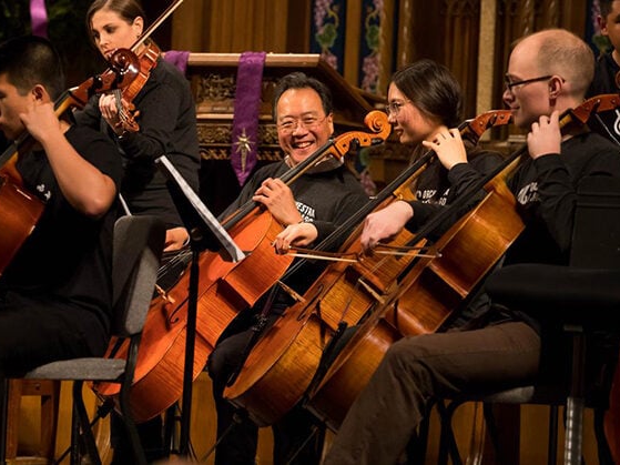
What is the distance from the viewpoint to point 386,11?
1237 cm

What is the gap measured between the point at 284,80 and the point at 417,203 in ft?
6.45

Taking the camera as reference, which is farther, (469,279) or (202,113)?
(202,113)

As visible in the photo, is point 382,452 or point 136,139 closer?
point 382,452

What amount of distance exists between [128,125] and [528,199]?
4.65ft

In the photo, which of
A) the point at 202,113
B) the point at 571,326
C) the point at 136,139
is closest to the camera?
the point at 571,326

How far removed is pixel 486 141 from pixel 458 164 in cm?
466

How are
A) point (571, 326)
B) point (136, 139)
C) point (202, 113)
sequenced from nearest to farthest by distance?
point (571, 326), point (136, 139), point (202, 113)

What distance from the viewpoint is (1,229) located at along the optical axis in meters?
5.61

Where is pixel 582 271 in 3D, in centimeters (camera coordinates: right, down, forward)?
(54, 8, 504)

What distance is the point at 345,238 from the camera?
7080 mm

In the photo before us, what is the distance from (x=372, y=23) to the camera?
12.5m

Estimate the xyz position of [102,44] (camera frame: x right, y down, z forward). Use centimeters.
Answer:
(-69, -62, 846)

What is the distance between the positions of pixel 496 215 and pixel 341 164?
218 cm

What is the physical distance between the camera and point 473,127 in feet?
23.4

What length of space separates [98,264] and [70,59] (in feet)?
26.0

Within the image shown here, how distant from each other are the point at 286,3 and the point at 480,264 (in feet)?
22.9

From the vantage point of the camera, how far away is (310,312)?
21.9 feet

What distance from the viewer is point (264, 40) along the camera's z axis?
1281 cm

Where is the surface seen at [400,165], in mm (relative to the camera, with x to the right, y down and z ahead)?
(433, -317, 12202)

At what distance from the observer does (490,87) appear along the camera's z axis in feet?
38.6

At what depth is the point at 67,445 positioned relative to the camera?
8.66 metres

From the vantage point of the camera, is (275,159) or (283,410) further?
(275,159)
